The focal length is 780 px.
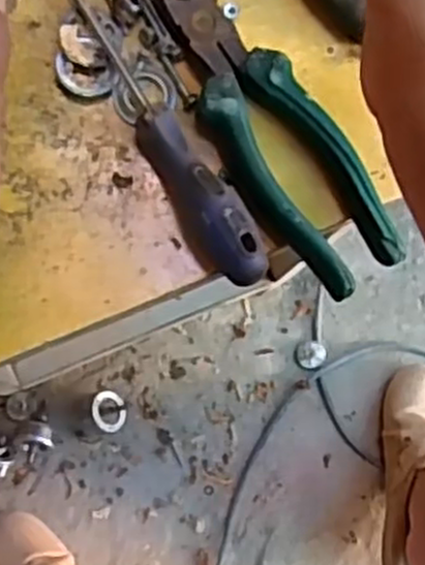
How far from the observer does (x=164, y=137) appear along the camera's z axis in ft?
1.293

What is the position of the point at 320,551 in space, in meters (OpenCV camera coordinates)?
(0.112, 0.280, 0.793)

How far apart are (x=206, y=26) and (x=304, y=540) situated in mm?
561

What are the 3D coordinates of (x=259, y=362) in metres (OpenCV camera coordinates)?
(0.050, 0.086, 0.836)

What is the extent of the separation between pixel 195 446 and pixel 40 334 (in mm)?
440

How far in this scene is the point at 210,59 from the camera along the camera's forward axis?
16.05 inches

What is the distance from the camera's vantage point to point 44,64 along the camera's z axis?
414mm

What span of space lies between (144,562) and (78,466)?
4.71 inches

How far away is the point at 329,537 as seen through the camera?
797 mm

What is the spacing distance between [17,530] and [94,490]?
0.087 m

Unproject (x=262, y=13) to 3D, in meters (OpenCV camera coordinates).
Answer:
(0.027, -0.144, 0.435)

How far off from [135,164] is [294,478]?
1.611 feet

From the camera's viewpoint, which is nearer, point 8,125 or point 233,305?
point 8,125

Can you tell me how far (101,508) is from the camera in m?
0.790

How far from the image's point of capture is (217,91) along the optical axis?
403 millimetres

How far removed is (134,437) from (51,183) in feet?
1.475

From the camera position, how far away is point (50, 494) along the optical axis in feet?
2.590

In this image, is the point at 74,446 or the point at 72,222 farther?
the point at 74,446

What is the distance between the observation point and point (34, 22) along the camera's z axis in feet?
1.365

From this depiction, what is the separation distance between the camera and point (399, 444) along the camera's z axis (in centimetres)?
76.9
